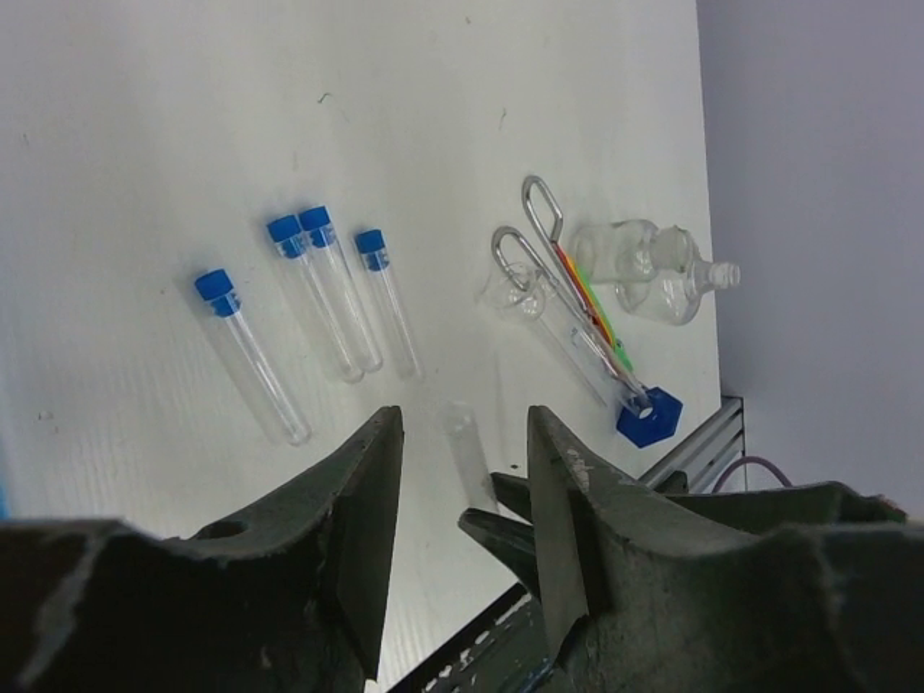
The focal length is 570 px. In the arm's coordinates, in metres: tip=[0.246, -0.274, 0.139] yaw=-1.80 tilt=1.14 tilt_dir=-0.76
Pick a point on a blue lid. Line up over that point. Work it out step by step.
Blue lid: at (217, 289)
Spot straight below the gripper: (234, 397)
Gap right in the image ~ -0.011 m
Gap up in the image ~ 0.044 m
Image right, in the arm's axes = (cos(yaw), sin(yaw)) = (cos(-1.80), sin(-1.80)) = (-0.227, -0.974)
Image up, in the arm's axes = (-sin(yaw), cos(yaw)) = (0.974, -0.227)
Move = gap right * image right + gap up * image up = -0.011 * (-0.227, -0.974) + 0.044 * (0.974, -0.227) = (0.045, 0.001) m
New position = tip + move = (0.246, -0.274) + (0.045, 0.001) = (0.291, -0.273) m
Length of the move = sqrt(0.045**2 + 0.001**2) = 0.045 m
Lined up before moving (within 0.02 m)? 0.045 >= 0.02, so no
